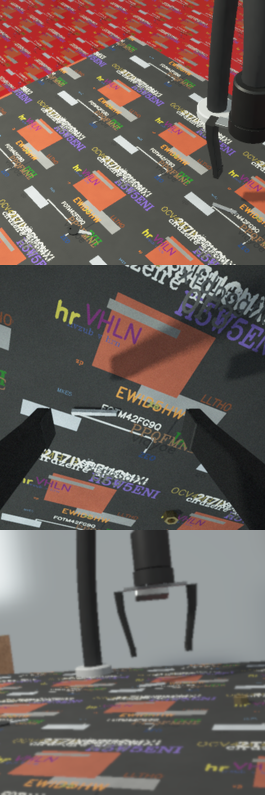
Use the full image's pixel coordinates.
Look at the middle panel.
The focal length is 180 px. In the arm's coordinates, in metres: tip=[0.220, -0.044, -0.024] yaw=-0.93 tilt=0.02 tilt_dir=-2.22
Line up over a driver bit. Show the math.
Driver bit: at (94, 412)
Spot straight below the gripper: (117, 388)
Error right in the picture ≈ -0.025 m
Error up in the picture ≈ -0.025 m
Picture right, in the arm's axes = (cos(yaw), sin(yaw)) = (cos(-0.93), sin(-0.93)) = (0.598, -0.802)
Picture up, in the arm's axes = (-sin(yaw), cos(yaw)) = (0.802, 0.598)
Move = error right × picture right + error up × picture up = -0.025 × (0.598, -0.802) + (-0.025) × (0.802, 0.598) = (-0.035, 0.005) m
New position = tip + move = (0.220, -0.044) + (-0.035, 0.005) = (0.185, -0.039) m
Distance to move = √((-0.035)² + 0.005²) = 0.035 m
Lined up to begin with (within 0.02 m)? 0.035 ≥ 0.02, so no
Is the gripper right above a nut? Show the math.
Nut: at (170, 517)
Spot straight below the gripper: (117, 388)
Error right in the picture ≈ 0.081 m
Error up in the picture ≈ -0.214 m
Picture right, in the arm's axes = (cos(yaw), sin(yaw)) = (cos(-0.93), sin(-0.93)) = (0.598, -0.802)
Picture up, in the arm's axes = (-sin(yaw), cos(yaw)) = (0.802, 0.598)
Move = error right × picture right + error up × picture up = 0.081 × (0.598, -0.802) + (-0.214) × (0.802, 0.598) = (-0.123, -0.193) m
New position = tip + move = (0.220, -0.044) + (-0.123, -0.193) = (0.097, -0.237) m
Distance to move = √((-0.123)² + (-0.193)²) = 0.229 m
Lined up (within 0.02 m)? 0.229 ≥ 0.02, so no
